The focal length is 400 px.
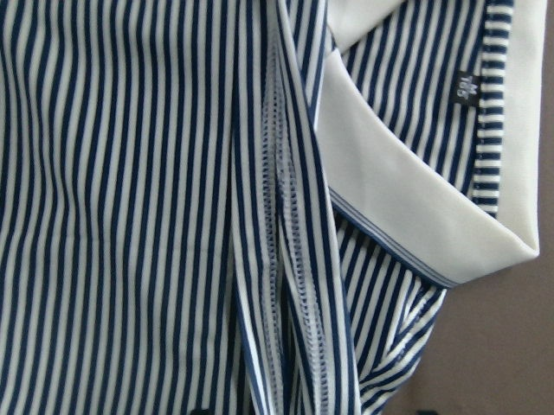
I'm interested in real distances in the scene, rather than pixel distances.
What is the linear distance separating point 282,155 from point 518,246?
110 mm

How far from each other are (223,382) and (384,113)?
0.470 feet

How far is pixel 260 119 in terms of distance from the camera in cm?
17.4

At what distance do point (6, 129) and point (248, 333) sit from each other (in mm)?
142

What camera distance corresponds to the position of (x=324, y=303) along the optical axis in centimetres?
17.3

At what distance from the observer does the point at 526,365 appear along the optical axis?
0.192m

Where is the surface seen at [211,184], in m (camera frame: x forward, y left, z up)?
(0.179, 0.030, 0.010)

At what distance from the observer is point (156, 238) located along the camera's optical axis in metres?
0.180

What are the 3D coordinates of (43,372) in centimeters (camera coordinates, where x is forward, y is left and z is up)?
(18.2, 10.7, -7.6)

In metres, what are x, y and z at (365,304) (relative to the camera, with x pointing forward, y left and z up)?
(0.185, -0.040, -0.046)

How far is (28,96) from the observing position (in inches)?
6.90

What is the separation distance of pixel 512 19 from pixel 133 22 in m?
0.168

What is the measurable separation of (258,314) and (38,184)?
115mm

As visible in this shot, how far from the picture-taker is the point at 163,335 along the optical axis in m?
0.182

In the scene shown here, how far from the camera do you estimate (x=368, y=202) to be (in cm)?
17.9

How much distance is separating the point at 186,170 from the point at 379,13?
4.40 inches

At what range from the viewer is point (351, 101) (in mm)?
178

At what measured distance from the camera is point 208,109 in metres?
0.178
